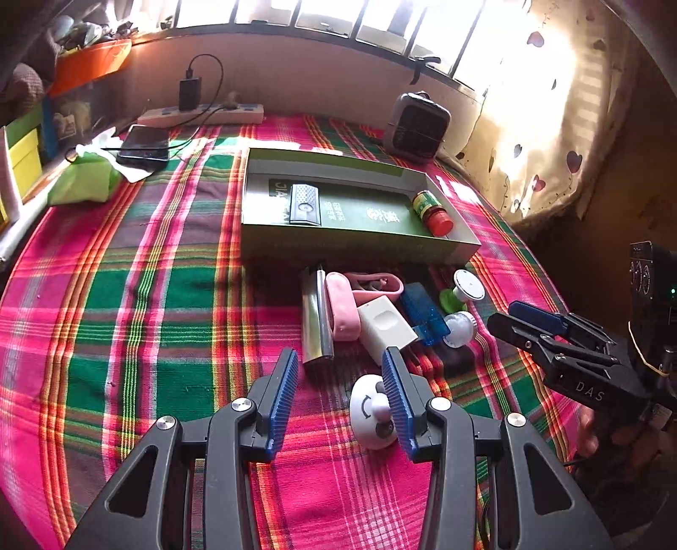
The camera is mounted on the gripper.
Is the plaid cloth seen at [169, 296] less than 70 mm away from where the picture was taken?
no

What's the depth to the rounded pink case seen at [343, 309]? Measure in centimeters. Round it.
17 cm

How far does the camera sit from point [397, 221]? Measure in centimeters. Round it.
29 cm

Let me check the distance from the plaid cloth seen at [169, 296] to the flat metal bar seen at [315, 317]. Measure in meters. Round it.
0.11 m

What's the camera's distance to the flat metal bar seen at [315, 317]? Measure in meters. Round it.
0.16 m

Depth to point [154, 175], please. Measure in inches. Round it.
9 in

